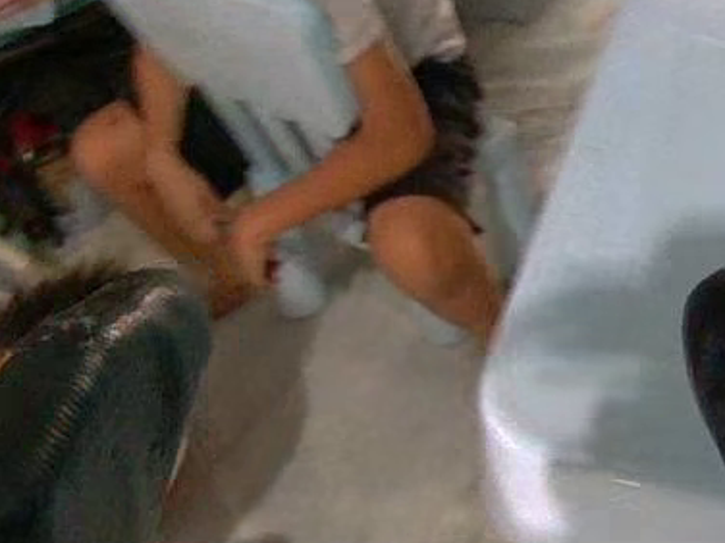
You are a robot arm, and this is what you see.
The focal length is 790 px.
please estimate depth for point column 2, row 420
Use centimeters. 6.7 centimetres
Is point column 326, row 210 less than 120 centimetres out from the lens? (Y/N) Y
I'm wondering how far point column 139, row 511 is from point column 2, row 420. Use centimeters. 2.0 centimetres
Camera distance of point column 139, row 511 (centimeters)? 8.2 centimetres
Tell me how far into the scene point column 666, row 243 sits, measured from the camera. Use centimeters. 19.9 centimetres
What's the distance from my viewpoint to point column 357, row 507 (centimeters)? 95.5 centimetres
